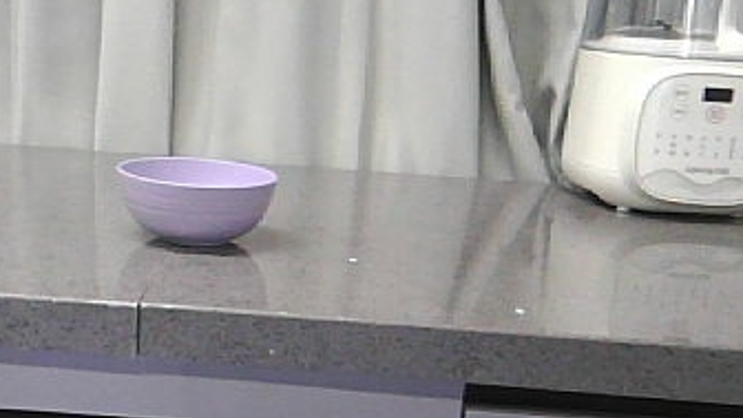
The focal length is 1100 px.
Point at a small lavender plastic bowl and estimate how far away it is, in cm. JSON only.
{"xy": [189, 200], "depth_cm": 86.1}
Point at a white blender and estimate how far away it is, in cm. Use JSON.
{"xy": [675, 129], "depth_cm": 112.4}
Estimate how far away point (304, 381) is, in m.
0.77
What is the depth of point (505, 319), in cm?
77.1
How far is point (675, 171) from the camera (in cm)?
113.7
